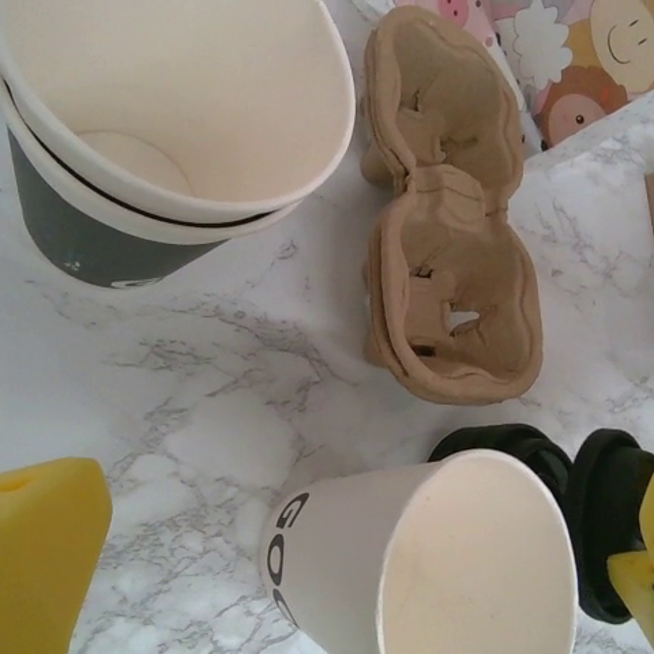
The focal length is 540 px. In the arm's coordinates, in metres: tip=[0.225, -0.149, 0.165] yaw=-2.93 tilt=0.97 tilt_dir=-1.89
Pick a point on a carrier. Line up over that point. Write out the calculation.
Carrier: pixel (448, 260)
Where the gripper would land: (151, 479)
Offset right in the picture ~ 0.141 m
Offset up in the picture ~ 0.122 m
Picture right, in the arm's axes = (cos(yaw), sin(yaw)) = (cos(-2.93), sin(-2.93)) = (-0.978, -0.210)
Picture up, in the arm's axes = (-sin(yaw), cos(yaw)) = (0.210, -0.978)
Move = offset right * picture right + offset up * picture up = 0.141 * (-0.978, -0.210) + 0.122 * (0.210, -0.978) = (-0.112, -0.149) m
Target = tip + move = (0.225, -0.149) + (-0.112, -0.149) = (0.113, -0.298) m
Distance to move = sqrt((-0.112)**2 + (-0.149)**2) = 0.186 m
Lined up before moving (within 0.02 m)? 0.186 >= 0.02, so no
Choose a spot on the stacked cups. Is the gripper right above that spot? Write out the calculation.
Stacked cups: pixel (142, 135)
Where the gripper would land: (151, 479)
Offset right in the picture ~ -0.027 m
Offset up in the picture ~ 0.137 m
Picture right, in the arm's axes = (cos(yaw), sin(yaw)) = (cos(-2.93), sin(-2.93)) = (-0.978, -0.210)
Picture up, in the arm's axes = (-sin(yaw), cos(yaw)) = (0.210, -0.978)
Move = offset right * picture right + offset up * picture up = -0.027 * (-0.978, -0.210) + 0.137 * (0.210, -0.978) = (0.055, -0.128) m
Target = tip + move = (0.225, -0.149) + (0.055, -0.128) = (0.280, -0.277) m
Distance to move = sqrt(0.055**2 + (-0.128)**2) = 0.139 m
Lined up (within 0.02 m)? 0.139 >= 0.02, so no
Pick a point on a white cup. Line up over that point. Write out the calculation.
White cup: pixel (420, 559)
Where the gripper would land: (151, 479)
Offset right in the picture ~ 0.116 m
Offset up in the picture ~ -0.034 m
Picture right, in the arm's axes = (cos(yaw), sin(yaw)) = (cos(-2.93), sin(-2.93)) = (-0.978, -0.210)
Picture up, in the arm's axes = (-sin(yaw), cos(yaw)) = (0.210, -0.978)
Move = offset right * picture right + offset up * picture up = 0.116 * (-0.978, -0.210) + (-0.034) * (0.210, -0.978) = (-0.121, 0.009) m
Target = tip + move = (0.225, -0.149) + (-0.121, 0.009) = (0.104, -0.140) m
Distance to move = sqrt((-0.121)**2 + 0.009**2) = 0.121 m
Lined up before moving (within 0.02 m)? 0.121 >= 0.02, so no
